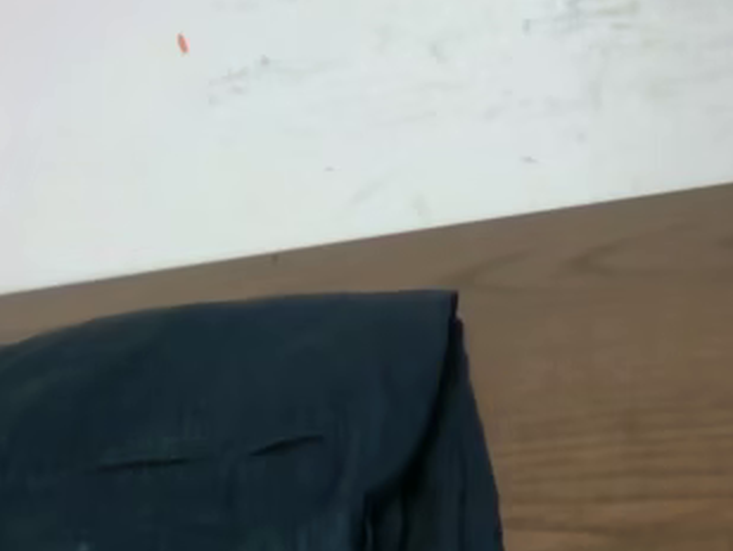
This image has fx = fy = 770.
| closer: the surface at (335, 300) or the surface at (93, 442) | surface at (93, 442) |
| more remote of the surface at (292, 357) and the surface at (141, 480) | surface at (292, 357) |
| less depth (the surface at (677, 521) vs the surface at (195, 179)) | surface at (677, 521) |
